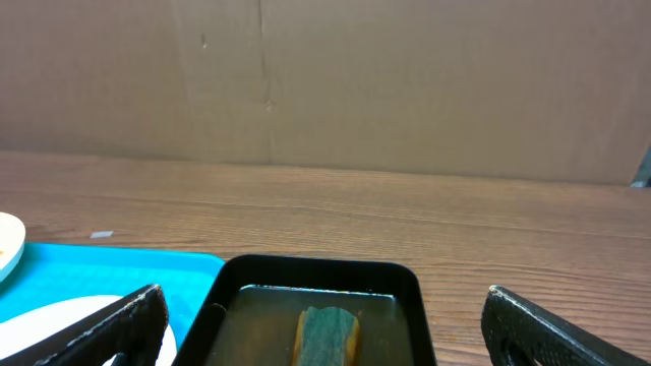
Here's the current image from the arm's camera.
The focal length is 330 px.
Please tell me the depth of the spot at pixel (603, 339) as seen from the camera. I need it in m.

0.295 m.

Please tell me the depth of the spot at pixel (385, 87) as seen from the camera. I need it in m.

0.551 m.

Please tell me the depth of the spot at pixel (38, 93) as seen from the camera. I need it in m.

0.653 m.

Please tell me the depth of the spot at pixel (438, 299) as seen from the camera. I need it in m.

0.336 m.

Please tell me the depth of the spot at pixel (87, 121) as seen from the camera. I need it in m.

0.664 m.

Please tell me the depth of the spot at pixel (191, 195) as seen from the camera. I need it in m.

0.536 m.

